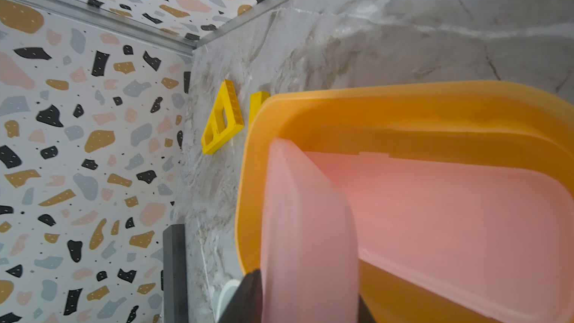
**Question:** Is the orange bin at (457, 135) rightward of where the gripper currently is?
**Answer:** yes

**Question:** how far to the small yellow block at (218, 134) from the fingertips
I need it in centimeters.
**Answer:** 36.6 cm

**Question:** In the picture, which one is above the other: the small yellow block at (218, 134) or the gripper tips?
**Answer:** the small yellow block at (218, 134)

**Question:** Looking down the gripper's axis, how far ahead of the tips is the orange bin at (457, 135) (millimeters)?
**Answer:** 86 mm

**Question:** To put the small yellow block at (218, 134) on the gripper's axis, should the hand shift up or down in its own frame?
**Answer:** down

